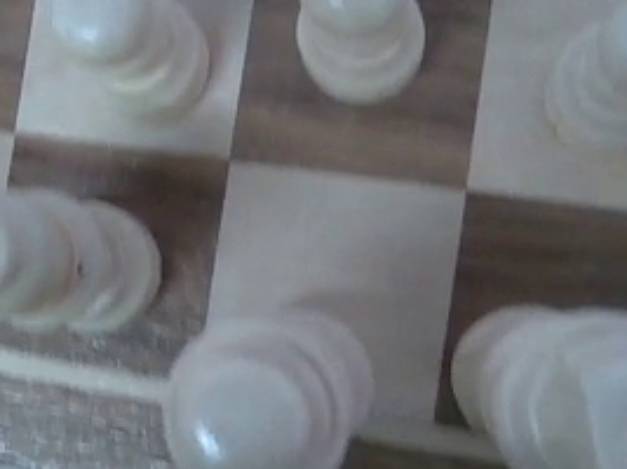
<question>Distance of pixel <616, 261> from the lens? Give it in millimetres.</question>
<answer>Roughly 115 mm</answer>
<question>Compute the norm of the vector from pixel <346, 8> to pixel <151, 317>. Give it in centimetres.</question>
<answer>Roughly 5.0 cm</answer>
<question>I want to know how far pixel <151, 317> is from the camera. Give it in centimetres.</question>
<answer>Roughly 12.0 cm</answer>
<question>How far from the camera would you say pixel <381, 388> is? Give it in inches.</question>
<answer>Roughly 4.6 in</answer>
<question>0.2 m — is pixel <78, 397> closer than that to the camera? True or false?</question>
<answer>True</answer>
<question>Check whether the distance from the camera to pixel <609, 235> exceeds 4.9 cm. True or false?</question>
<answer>True</answer>
